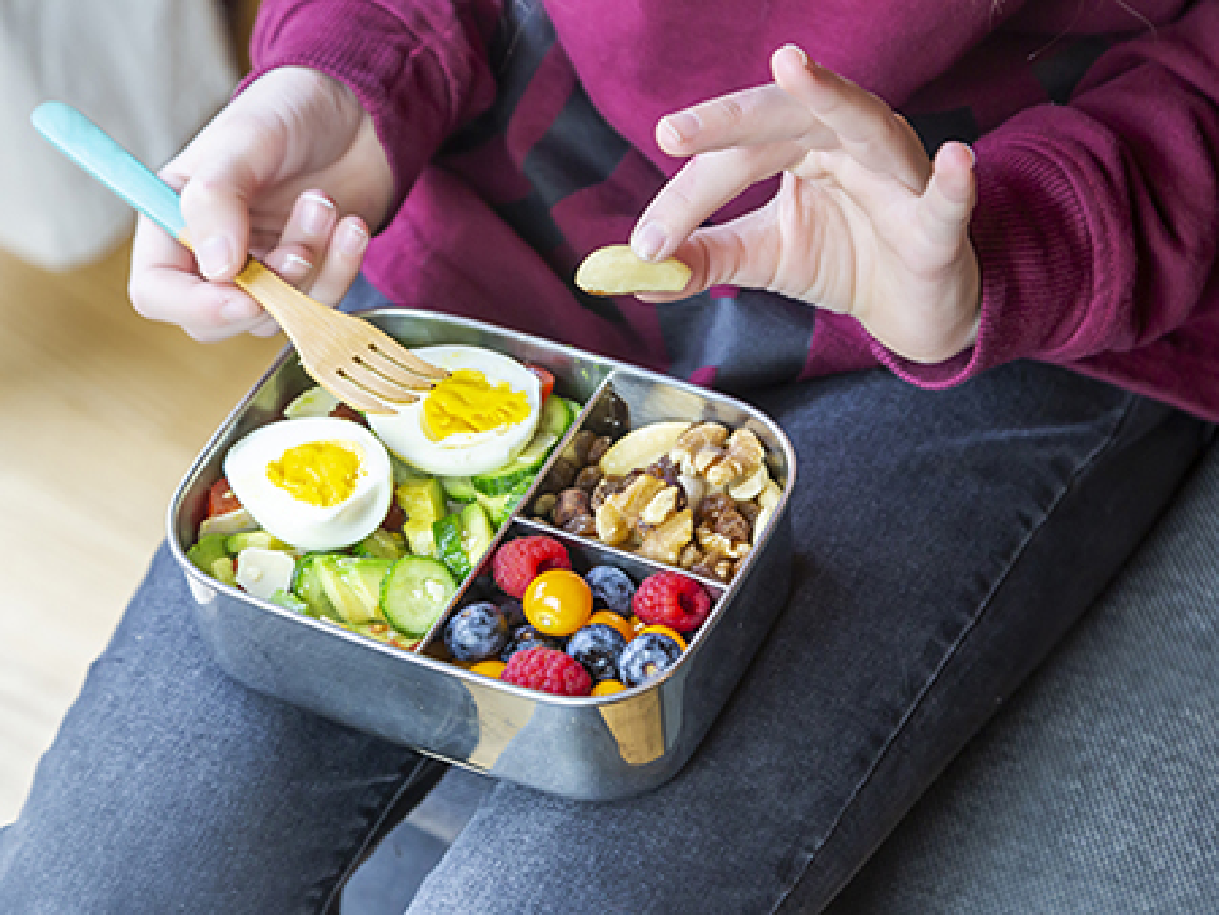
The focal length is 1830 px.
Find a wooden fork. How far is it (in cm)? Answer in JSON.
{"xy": [296, 315], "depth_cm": 60.5}
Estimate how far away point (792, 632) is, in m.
0.62
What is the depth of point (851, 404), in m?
0.67
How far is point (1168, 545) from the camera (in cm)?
69.0
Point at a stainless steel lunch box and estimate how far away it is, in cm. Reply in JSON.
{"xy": [472, 699], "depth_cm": 54.5}
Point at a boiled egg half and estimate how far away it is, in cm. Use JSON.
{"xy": [467, 415], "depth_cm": 62.1}
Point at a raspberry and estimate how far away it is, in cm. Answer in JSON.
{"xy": [548, 672], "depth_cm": 55.2}
